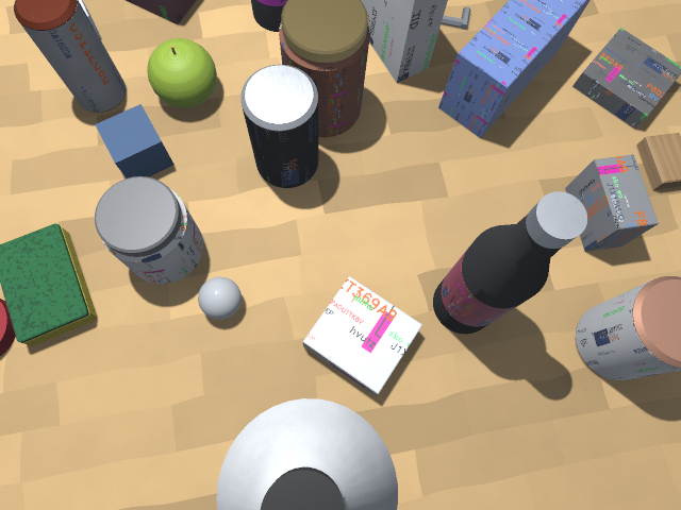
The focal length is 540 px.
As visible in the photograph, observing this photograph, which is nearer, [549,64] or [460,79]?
[460,79]

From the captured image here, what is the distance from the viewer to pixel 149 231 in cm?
44.6

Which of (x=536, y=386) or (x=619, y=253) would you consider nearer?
(x=536, y=386)

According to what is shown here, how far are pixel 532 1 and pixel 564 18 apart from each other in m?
0.04

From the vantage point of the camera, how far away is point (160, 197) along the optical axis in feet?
1.50

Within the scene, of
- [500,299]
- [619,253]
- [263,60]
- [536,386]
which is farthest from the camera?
[263,60]

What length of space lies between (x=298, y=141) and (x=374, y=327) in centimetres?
18.1

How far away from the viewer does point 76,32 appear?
0.48 metres

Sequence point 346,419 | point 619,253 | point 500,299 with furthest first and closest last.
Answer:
point 619,253
point 500,299
point 346,419

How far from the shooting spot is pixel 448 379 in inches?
20.09

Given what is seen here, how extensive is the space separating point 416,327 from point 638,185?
0.25 m

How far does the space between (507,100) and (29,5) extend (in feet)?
1.49

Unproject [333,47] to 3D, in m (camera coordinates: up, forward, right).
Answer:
(0.176, 0.457, -0.006)

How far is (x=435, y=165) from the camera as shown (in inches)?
22.85

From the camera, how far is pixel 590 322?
49.9cm

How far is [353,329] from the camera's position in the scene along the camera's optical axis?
49.3cm

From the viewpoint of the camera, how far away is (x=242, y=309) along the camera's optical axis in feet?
1.72

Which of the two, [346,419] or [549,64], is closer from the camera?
[346,419]

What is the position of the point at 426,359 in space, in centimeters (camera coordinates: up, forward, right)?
(-10.0, 51.5, 8.2)

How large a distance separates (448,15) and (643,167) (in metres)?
0.28

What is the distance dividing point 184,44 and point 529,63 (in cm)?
33.9

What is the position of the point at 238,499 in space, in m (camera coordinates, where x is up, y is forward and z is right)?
(-0.107, 0.235, -0.044)

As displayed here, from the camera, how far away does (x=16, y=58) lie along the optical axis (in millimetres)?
604
